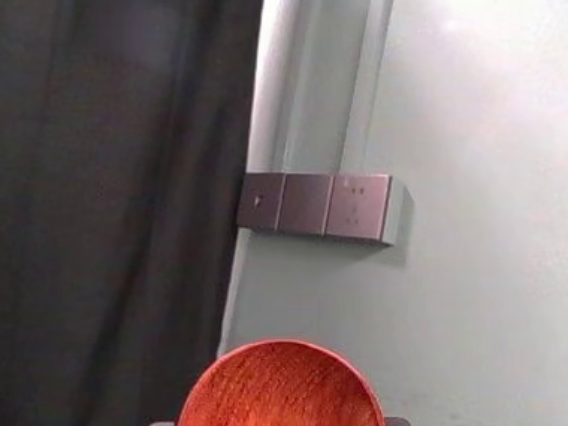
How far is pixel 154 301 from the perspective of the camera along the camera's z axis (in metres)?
0.887

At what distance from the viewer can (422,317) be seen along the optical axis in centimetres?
73.8

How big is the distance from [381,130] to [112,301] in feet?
1.510

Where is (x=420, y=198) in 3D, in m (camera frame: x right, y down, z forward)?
(0.174, -0.019, 0.770)

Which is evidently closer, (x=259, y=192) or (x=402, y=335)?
(x=402, y=335)

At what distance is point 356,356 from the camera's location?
0.786 metres

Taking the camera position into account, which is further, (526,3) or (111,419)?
(111,419)

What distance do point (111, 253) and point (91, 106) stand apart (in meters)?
0.215

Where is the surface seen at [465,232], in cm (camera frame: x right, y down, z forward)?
(21.7, 2.4, 72.5)

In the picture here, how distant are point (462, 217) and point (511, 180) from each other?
0.231 ft

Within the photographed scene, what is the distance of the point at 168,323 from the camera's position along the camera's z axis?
89.3cm

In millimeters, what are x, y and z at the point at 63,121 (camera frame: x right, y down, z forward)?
(-310, -128, 808)

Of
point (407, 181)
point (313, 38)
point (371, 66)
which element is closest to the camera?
point (407, 181)

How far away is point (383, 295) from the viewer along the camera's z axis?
2.551 ft

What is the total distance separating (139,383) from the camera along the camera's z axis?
878 millimetres

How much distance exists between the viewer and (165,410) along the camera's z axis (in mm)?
887

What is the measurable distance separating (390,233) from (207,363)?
0.356 metres

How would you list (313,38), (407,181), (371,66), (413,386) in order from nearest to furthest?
(413,386) < (407,181) < (371,66) < (313,38)

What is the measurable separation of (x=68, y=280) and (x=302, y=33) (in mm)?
528

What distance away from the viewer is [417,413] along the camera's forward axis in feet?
2.353

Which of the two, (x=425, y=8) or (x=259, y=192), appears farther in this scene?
(x=259, y=192)

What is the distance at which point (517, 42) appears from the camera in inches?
28.62

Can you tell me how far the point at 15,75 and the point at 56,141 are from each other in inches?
3.97
